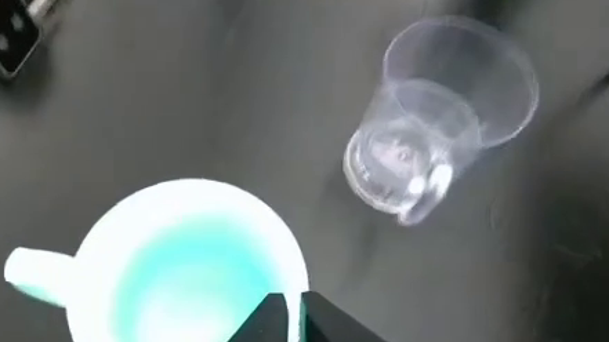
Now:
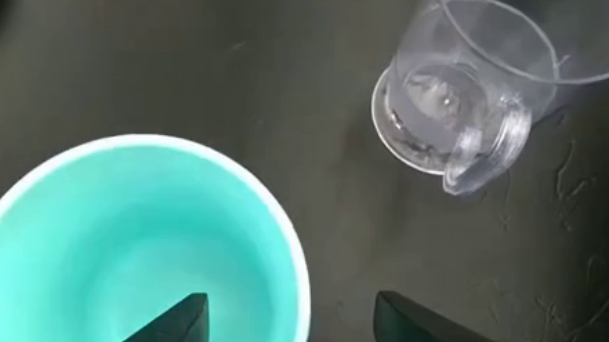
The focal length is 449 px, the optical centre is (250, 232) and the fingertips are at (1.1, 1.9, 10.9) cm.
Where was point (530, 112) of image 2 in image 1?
[452, 167]
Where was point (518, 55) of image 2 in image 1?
[454, 124]
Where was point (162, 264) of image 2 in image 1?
[193, 281]
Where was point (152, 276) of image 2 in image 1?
[184, 292]
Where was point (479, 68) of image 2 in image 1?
[424, 133]
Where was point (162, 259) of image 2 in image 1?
[192, 278]
